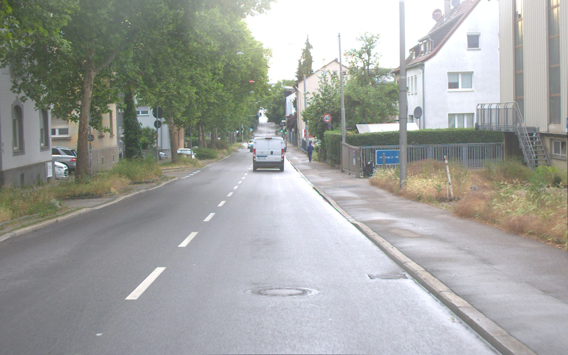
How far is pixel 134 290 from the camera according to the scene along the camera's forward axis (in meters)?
11.3

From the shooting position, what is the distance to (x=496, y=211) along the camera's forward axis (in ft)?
64.8

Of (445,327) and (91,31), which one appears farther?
(91,31)

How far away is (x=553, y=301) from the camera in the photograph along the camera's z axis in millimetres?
9872

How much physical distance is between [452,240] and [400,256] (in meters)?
1.81

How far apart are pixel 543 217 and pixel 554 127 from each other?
27.2 m

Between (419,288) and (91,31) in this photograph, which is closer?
(419,288)

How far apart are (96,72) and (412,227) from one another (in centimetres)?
2547

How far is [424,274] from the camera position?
1246 cm

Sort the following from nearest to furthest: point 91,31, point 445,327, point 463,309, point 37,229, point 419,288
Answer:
point 445,327, point 463,309, point 419,288, point 37,229, point 91,31

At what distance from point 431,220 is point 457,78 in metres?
50.9

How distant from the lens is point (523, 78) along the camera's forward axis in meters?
47.5

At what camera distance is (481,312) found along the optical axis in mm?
9294

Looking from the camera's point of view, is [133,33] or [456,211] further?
[133,33]

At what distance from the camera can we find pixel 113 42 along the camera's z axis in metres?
37.6

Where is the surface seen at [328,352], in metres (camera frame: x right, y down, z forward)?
(0.36, 1.39, 7.93)

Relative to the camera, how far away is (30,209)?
22.0m

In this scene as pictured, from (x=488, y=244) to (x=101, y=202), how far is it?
16.7 metres

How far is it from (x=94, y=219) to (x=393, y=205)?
808 centimetres

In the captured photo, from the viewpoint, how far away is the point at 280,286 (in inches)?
468

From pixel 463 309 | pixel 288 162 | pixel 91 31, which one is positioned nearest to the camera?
pixel 463 309

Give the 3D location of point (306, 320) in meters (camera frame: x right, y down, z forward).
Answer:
(0.23, 1.35, 9.38)

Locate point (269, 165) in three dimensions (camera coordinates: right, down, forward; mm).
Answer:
(-802, -525, 65836)
